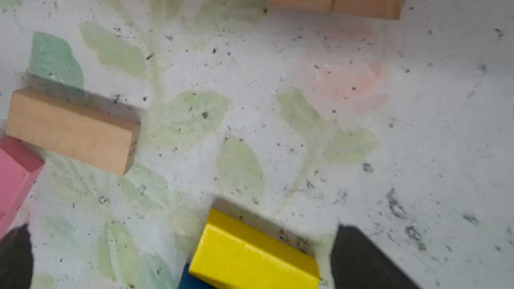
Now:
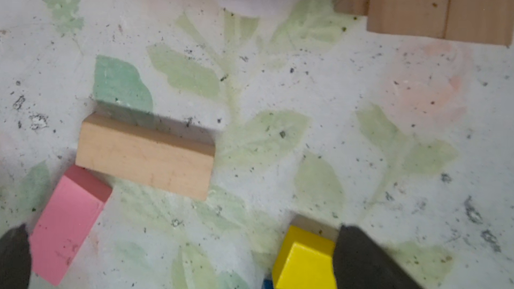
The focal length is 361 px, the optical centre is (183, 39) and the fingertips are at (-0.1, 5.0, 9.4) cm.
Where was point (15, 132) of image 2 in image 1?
out of view
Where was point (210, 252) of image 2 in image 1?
[134, 231]
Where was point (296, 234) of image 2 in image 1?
[215, 217]
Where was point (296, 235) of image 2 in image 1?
[215, 219]
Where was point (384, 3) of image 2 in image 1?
out of view
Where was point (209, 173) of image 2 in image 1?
[134, 151]
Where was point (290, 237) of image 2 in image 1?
[209, 220]
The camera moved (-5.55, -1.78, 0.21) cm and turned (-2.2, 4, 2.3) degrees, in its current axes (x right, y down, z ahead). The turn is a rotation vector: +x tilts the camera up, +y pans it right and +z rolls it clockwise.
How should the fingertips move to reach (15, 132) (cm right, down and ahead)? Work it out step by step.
Same point in image 1: out of view, so can't triangulate
Depth ≈ 22.0 cm
Right of the camera ≈ -10.2 cm
Down from the camera ≈ 5.2 cm
From the fingertips = (right, down, depth) - fingertips = (-10.2, 5.2, 22.0) - (-0.1, 5.0, 9.4) = (-10.1, 0.2, 12.6) cm
Is that point where the fingertips would close? no
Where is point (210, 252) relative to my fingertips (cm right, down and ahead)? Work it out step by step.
Same point in image 1: (134, 231)
Lens distortion: small
Without the rotation = (134, 231) rotated by (2.2, -4, -2.3) degrees = (117, 218)
Parallax in x = 117 - 210 = -93 px
Pixels from centre = 117 - 183 = -66 px
Depth = (focal length · move right - pixels from centre · move ahead) / parallax = (361 · (-5.55) - (-66) · 0.21) / (-93) = (-2003.55 - (-13.86)) / (-93) = -1989.69 / (-93) = 21.4 cm
Right of the camera ≈ 1.6 cm
Down from the camera ≈ 11.7 cm
From the fingertips = (right, down, depth) - fingertips = (1.6, 11.7, 21.4) - (-0.1, 5.0, 9.4) = (1.7, 6.7, 12.0) cm
Is that point where the fingertips would close? no
